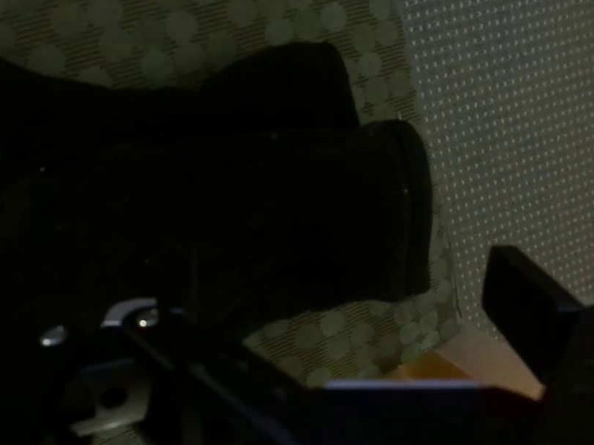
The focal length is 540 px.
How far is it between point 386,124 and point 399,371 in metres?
0.163

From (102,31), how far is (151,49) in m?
0.022

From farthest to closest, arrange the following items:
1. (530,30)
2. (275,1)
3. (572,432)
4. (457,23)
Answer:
(530,30)
(457,23)
(275,1)
(572,432)

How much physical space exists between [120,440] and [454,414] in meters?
0.204

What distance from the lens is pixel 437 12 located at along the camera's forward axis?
107.0 centimetres

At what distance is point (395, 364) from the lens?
31.0 centimetres

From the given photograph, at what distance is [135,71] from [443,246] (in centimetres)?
19.5

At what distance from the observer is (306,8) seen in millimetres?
257

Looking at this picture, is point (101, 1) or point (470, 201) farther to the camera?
point (470, 201)

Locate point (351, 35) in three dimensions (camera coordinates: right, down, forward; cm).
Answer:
(2.7, -9.3, 27.0)

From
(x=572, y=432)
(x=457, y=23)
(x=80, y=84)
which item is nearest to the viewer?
(x=572, y=432)

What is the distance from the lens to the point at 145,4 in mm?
226

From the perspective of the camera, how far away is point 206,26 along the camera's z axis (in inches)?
9.39

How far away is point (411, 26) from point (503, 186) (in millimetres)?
404

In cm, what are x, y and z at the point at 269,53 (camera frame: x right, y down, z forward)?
(-1.2, -7.3, 22.9)

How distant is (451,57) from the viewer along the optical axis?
3.610 ft

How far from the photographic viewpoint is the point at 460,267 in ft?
3.929

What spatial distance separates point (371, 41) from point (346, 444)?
0.238 metres

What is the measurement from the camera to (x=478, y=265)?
1217mm

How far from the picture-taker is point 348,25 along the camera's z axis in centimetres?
26.8

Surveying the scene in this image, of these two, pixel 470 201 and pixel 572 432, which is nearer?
pixel 572 432

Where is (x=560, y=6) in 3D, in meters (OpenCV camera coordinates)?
(0.550, -0.456, 1.186)

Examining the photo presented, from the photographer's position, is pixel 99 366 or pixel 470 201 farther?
pixel 470 201
